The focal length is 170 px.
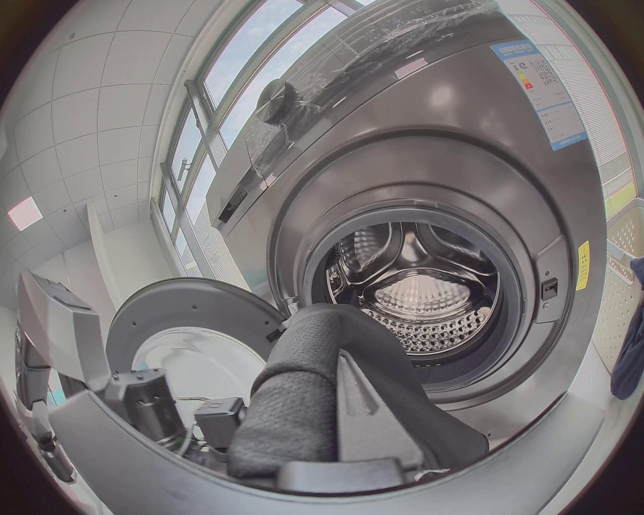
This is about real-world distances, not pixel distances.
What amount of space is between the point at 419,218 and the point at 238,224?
0.296 metres

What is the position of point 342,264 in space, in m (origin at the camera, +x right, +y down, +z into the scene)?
(0.066, 0.024, 0.591)

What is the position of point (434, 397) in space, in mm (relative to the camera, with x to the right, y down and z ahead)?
(200, 254, 226)

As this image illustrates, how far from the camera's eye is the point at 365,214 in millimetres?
183

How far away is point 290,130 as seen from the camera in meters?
0.175

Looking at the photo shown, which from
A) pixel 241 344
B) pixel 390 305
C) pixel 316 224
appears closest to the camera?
pixel 316 224

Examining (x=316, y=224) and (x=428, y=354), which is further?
(x=428, y=354)

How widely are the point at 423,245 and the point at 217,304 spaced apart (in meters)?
0.478

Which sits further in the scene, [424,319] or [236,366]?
[424,319]

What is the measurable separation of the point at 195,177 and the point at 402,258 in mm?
2393

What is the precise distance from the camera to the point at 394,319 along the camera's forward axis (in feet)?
1.698

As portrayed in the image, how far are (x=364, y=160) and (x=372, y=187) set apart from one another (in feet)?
0.094

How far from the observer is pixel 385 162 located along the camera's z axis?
154 mm

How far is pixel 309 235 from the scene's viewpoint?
0.240 metres

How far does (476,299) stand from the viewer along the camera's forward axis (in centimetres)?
38.3

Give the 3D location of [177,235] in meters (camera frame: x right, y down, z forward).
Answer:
(-2.785, -0.407, 2.709)

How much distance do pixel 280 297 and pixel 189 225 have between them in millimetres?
2804

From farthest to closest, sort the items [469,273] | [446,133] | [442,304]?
[442,304]
[469,273]
[446,133]

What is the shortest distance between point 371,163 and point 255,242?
0.226 metres

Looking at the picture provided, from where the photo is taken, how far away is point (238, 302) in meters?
0.276

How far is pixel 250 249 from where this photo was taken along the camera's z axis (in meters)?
0.313

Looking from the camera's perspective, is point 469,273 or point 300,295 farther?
point 469,273

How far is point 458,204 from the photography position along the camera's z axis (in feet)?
0.441
